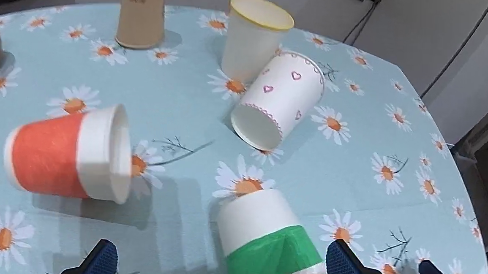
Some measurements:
Input: Pulled directly away from the camera, would the orange-banded cup located at 78,155 lead the way ahead of the heart-print cup located at 290,85?
Output: No.
Input: Which way should the brown cup located at 142,5 slide to reach the nearer side edge of the photo, left or right?
Output: Left.
Input: If the camera pans right, will the brown cup located at 142,5 drift toward the middle of the frame?
Output: No.
Input: For a vector drawn from the orange-banded cup located at 78,155 to the heart-print cup located at 290,85 in image coordinates, does its horizontal component point left or right?
Output: Right.
Input: From the camera's view, can you rule out the orange-banded cup located at 78,155 being to the right of the yellow-rimmed cup located at 257,24?
Output: Yes.
Input: Sorting objects by depth in ascending order, with depth measured from the camera, which comes first, the orange-banded cup located at 78,155 or the brown cup located at 142,5?
Output: The orange-banded cup.
